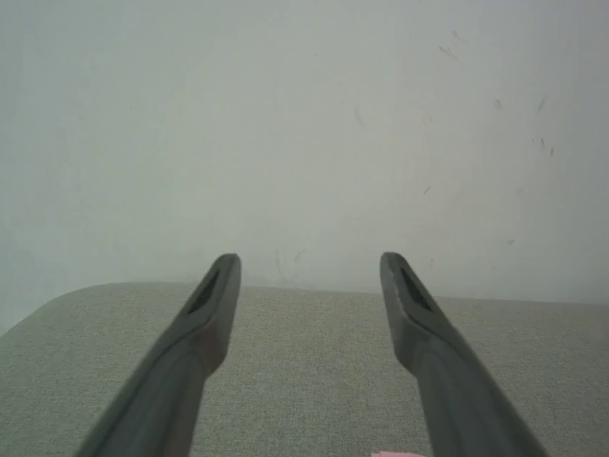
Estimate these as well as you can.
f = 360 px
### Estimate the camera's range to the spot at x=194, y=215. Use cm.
60.3

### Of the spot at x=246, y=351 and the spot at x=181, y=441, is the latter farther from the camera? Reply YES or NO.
NO

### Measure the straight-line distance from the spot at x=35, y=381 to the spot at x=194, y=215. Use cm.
32.0

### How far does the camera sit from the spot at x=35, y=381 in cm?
33.3

